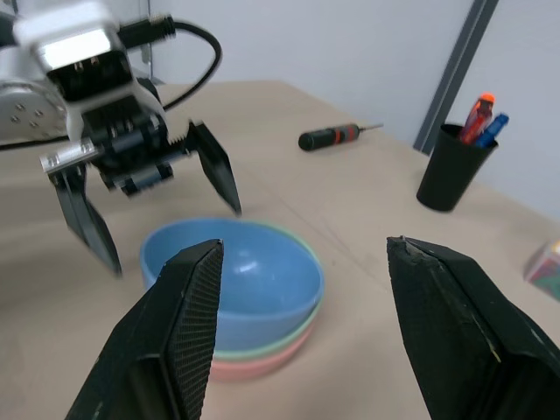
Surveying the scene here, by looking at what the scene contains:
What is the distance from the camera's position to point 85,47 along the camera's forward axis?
0.169m

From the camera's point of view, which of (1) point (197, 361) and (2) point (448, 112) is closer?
(1) point (197, 361)

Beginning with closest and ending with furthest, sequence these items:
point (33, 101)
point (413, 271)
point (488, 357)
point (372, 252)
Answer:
point (488, 357) → point (413, 271) → point (33, 101) → point (372, 252)

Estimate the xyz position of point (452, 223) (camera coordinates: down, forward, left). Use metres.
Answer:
(0.021, 0.500, -0.259)

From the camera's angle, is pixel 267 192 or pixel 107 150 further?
pixel 267 192

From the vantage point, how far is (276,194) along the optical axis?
481 mm

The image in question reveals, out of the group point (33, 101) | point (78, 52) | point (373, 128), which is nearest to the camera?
point (78, 52)

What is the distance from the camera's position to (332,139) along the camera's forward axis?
0.627 meters

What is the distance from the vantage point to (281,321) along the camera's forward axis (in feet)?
0.743

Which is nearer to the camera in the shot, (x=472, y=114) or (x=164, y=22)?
(x=164, y=22)

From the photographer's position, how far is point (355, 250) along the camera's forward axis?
409 mm

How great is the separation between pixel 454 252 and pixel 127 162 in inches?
8.10

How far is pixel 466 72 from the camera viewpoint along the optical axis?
810mm

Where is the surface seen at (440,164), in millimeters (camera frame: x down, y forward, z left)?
(-62, 481, -232)

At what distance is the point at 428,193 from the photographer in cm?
51.0

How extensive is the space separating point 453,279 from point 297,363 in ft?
0.780

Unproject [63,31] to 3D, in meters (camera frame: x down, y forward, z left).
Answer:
(-0.087, 0.167, 0.104)

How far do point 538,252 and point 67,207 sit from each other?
1.841 ft

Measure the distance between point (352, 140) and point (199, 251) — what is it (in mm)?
634

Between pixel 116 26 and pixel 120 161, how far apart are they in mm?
79

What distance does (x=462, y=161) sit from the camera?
46.1 centimetres

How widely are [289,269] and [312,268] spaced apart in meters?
0.026

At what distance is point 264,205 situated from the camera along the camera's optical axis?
17.95 inches
